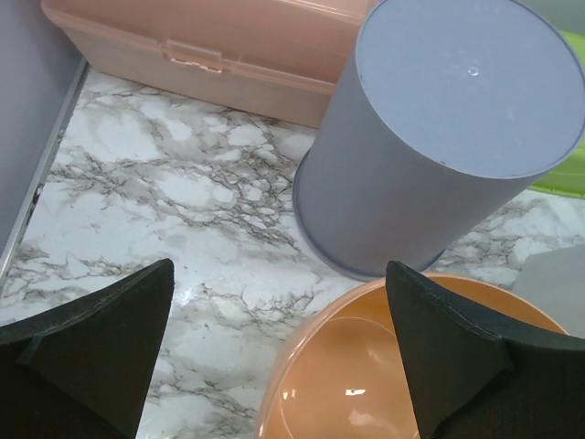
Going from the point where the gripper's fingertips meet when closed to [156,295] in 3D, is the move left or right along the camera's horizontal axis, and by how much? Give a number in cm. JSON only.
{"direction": "left", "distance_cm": 4.4}

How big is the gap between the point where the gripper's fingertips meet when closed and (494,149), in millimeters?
201

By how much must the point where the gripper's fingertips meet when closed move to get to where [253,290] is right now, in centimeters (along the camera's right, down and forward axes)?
(-4.9, 7.0, 32.9)

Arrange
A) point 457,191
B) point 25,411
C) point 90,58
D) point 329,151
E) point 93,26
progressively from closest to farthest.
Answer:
1. point 25,411
2. point 457,191
3. point 329,151
4. point 93,26
5. point 90,58

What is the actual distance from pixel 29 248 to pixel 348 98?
1.484 feet

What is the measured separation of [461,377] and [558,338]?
0.073ft

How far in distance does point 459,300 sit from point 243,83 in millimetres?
456

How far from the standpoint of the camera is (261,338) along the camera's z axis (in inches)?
18.08

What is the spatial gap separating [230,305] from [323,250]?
0.14 meters

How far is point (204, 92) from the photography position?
0.54 m

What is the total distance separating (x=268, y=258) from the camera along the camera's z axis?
494 millimetres

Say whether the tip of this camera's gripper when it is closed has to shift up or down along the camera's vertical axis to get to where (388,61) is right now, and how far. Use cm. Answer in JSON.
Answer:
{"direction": "up", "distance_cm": 14.6}

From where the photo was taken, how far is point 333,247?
1.533 feet

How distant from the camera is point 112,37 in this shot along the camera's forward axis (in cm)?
45.4

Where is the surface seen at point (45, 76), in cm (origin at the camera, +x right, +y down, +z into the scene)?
(-37.5, -22.1, 53.0)

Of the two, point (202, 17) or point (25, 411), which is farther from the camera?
point (202, 17)

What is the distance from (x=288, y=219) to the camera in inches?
20.27

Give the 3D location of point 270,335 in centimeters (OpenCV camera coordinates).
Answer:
(-3.3, 14.3, 46.1)

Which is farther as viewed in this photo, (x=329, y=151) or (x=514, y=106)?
(x=329, y=151)

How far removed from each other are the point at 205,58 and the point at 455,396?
1.532 feet

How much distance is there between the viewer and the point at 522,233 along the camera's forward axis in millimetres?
542

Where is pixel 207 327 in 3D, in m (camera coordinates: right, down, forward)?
(-0.112, 0.133, 0.457)

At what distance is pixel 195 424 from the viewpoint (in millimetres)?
421

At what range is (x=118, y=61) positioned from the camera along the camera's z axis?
514mm

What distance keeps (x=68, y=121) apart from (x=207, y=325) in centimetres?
37.7

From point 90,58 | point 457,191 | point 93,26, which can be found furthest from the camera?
point 90,58

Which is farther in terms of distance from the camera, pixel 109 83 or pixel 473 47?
pixel 109 83
